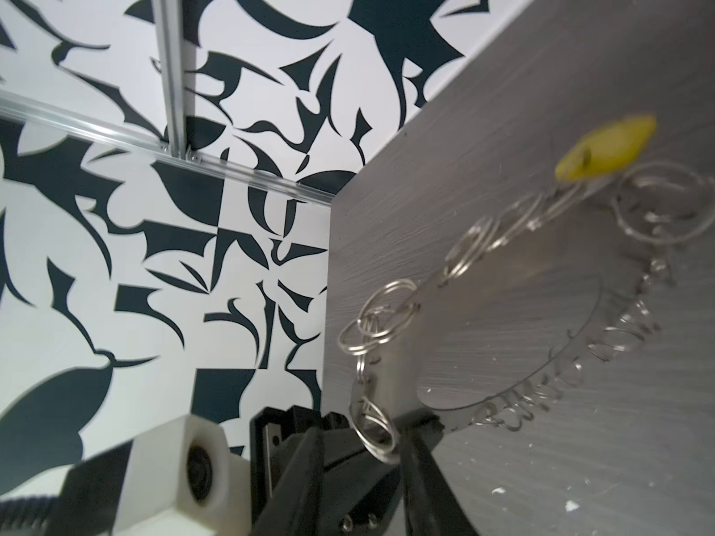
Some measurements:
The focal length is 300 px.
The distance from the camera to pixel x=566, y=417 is 26 cm.
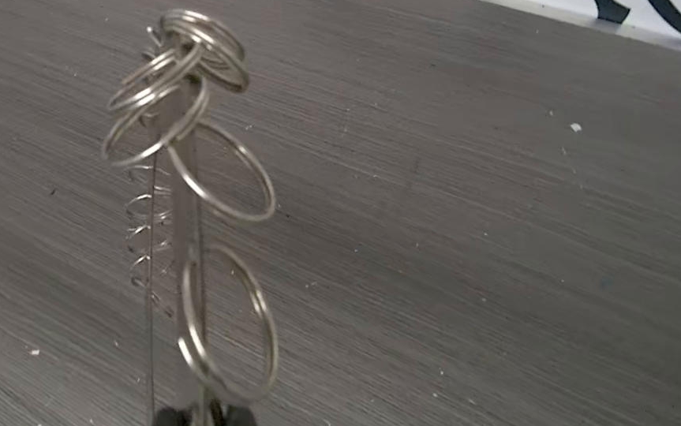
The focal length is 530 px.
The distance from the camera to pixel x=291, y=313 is 40 cm.
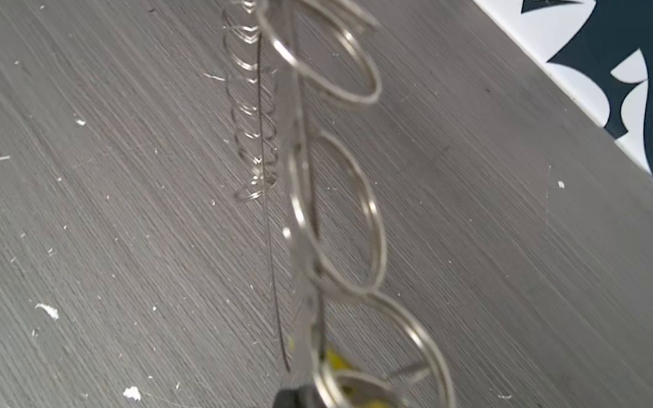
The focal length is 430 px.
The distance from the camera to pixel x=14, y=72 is 32 cm.
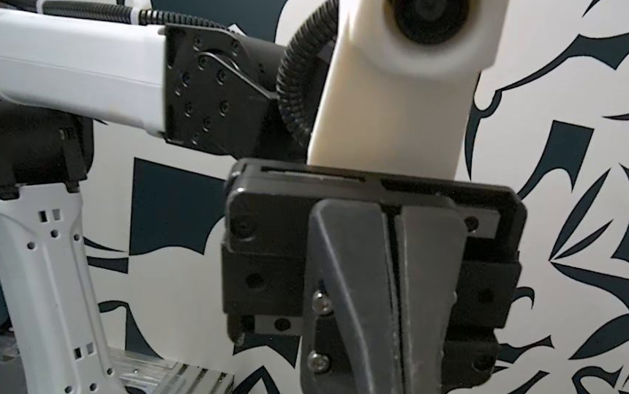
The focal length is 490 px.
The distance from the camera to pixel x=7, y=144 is 39 cm.
